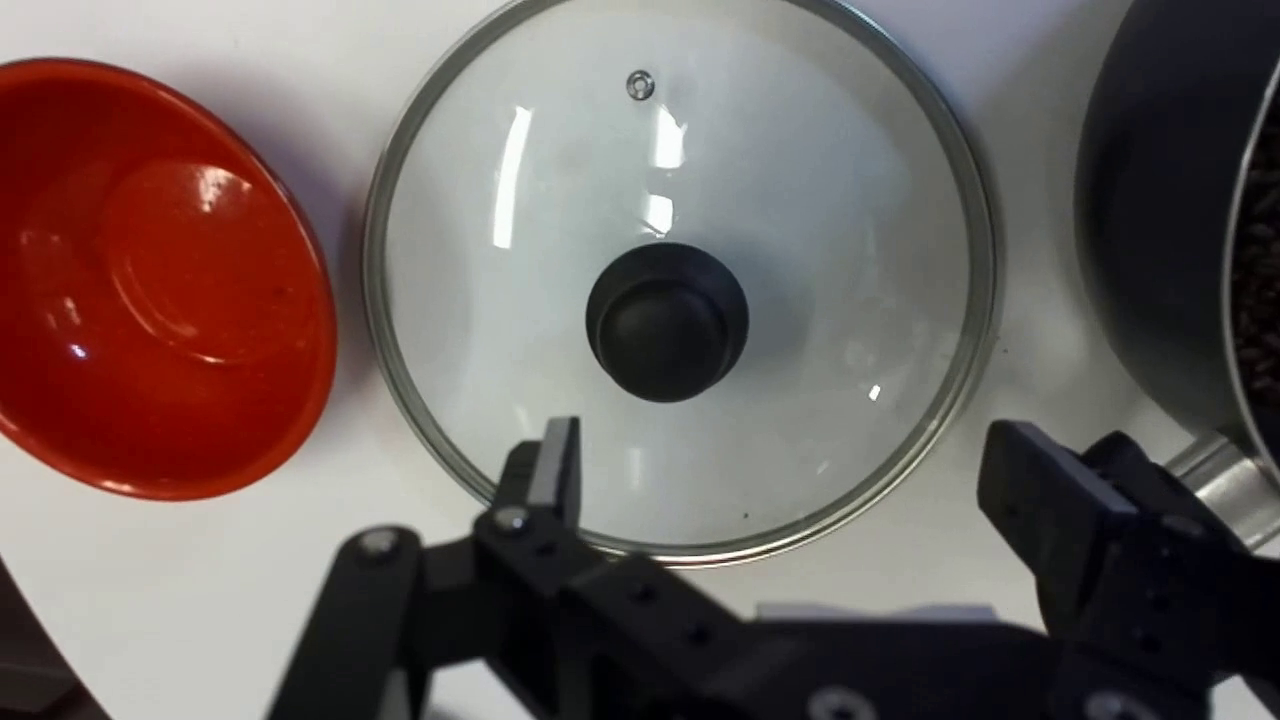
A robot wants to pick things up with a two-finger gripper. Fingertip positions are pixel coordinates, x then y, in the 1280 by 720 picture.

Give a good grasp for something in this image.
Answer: [[561, 291], [777, 322]]

